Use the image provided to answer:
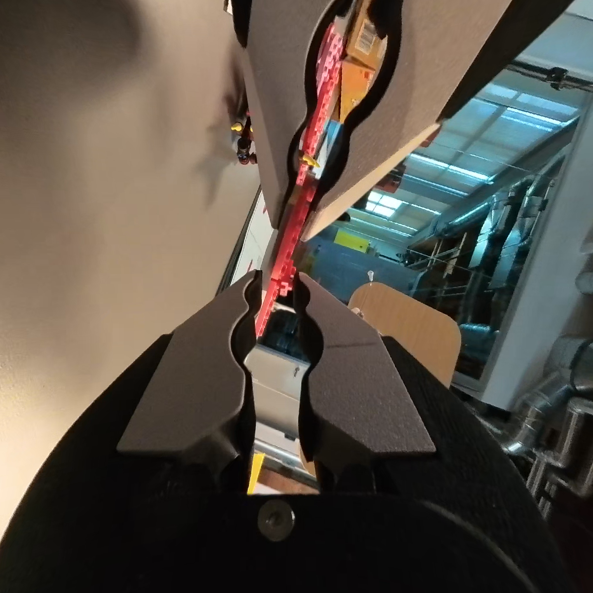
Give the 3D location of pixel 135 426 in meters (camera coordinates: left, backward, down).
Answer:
(0.036, -0.066, 0.029)

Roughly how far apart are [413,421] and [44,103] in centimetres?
12.3

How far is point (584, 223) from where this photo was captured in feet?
9.209

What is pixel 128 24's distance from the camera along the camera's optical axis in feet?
0.322

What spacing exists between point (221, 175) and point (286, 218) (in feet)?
0.352

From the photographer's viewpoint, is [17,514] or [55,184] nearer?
[17,514]

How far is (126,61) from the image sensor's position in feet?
0.335

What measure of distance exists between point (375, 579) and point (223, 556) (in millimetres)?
22

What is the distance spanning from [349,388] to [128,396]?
0.055 meters

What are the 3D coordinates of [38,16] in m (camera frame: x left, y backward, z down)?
(0.062, -0.073, -0.067)

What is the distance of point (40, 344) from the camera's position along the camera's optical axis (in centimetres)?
10.7

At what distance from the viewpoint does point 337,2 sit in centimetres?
8.6

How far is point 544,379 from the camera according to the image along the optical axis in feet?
8.696

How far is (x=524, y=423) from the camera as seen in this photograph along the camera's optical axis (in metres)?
2.561

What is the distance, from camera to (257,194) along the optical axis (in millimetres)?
296

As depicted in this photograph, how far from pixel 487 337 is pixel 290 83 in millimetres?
4345

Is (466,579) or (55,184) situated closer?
(466,579)

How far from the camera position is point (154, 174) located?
0.137 metres

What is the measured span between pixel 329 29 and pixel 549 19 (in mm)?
139

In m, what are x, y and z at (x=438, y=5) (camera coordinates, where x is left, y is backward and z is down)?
(-0.034, -0.082, -0.072)
